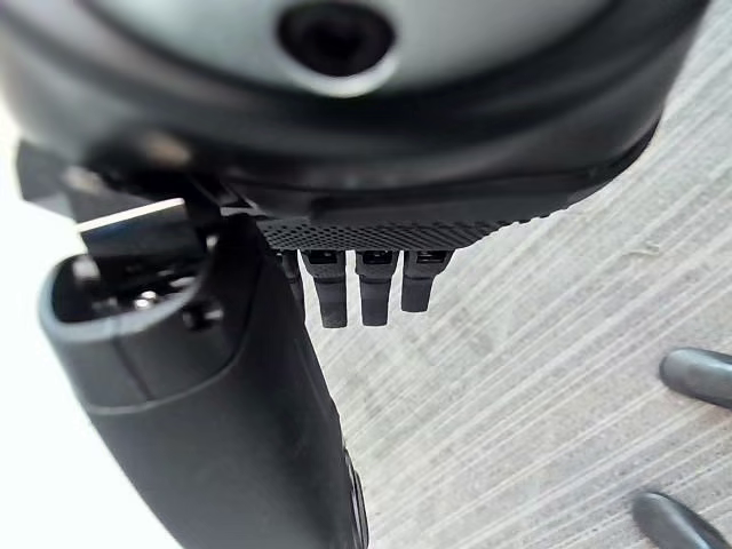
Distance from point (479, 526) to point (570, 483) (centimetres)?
20.5

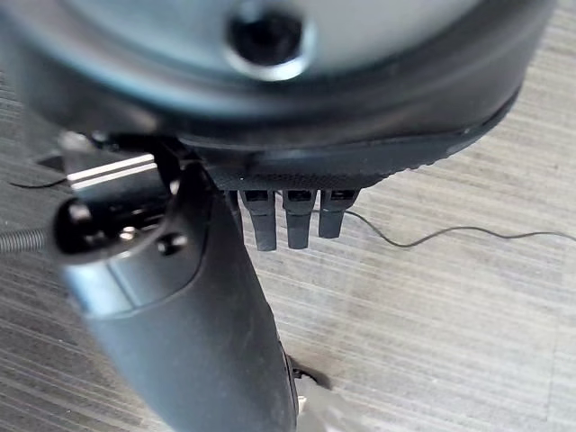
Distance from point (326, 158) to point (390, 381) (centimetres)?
62.7

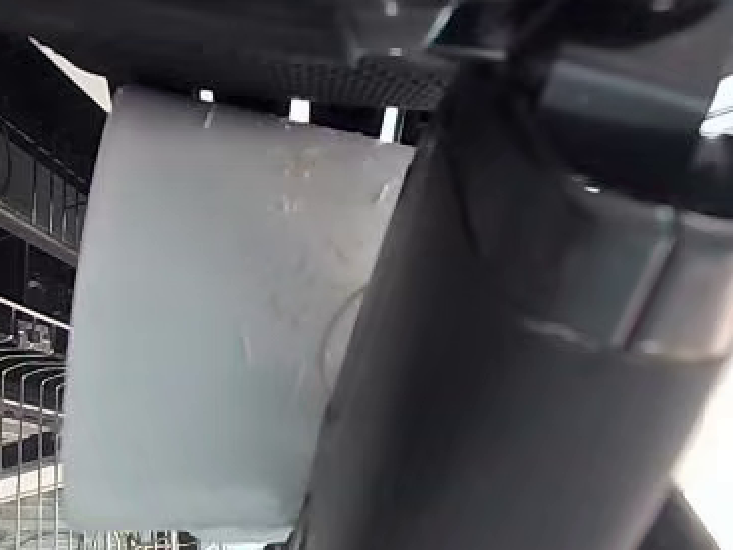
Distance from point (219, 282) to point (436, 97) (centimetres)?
4.6

